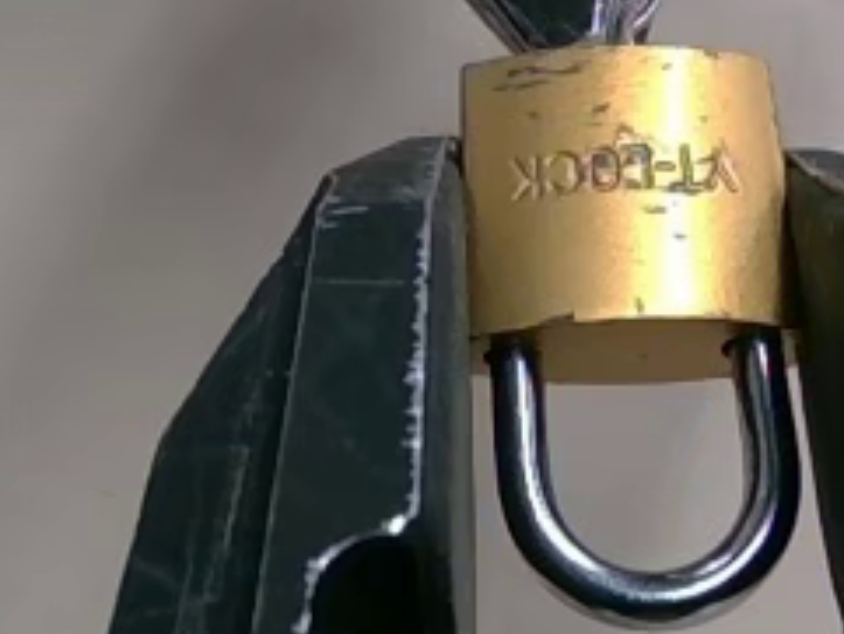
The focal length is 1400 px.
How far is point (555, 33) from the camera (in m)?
0.111
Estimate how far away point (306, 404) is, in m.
0.068
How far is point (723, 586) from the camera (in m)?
0.088
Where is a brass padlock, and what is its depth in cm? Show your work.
Pixel: (625, 162)
Edge pixels: (617, 48), (645, 622)
Apparent span = √((645 - 617)² + (622 - 48)²) = 575 px
Real span ≈ 4.1 cm
Distance = focal length × real span / apparent span = 1400 × 4.1 / 575 = 10.0 cm
